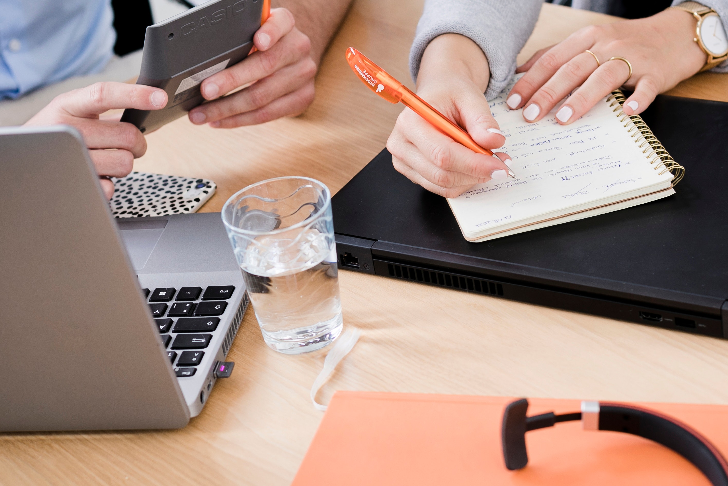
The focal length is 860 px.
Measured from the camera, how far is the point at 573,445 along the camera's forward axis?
1.72 feet

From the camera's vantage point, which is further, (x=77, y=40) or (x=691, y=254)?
(x=77, y=40)

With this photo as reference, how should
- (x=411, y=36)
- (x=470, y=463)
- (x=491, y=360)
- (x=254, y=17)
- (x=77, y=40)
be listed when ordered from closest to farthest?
(x=470, y=463) < (x=491, y=360) < (x=254, y=17) < (x=411, y=36) < (x=77, y=40)

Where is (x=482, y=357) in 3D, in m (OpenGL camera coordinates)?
(0.09, -0.08, -0.64)

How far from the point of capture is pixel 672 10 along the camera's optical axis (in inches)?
37.4

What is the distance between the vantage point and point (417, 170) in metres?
0.76

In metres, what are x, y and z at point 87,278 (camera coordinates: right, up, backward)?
(-0.17, -0.02, -0.54)

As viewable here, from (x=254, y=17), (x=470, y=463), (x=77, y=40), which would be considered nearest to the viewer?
(x=470, y=463)

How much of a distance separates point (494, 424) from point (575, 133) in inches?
13.7

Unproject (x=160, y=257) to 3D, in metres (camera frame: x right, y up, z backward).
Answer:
(-0.18, -0.01, -0.79)

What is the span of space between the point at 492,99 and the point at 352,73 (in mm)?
261

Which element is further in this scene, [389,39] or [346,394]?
[389,39]

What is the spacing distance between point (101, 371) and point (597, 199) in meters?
0.40

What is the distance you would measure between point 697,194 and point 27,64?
3.73 feet

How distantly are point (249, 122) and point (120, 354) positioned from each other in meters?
0.48

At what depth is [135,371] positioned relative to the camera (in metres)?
0.59

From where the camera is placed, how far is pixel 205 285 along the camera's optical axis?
74 cm

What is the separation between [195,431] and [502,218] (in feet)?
0.95

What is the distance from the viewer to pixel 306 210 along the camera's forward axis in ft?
2.27

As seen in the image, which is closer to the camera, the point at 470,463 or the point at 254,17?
the point at 470,463

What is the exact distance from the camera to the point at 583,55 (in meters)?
0.87

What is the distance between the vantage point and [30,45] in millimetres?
1455

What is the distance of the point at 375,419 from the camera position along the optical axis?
0.58 metres
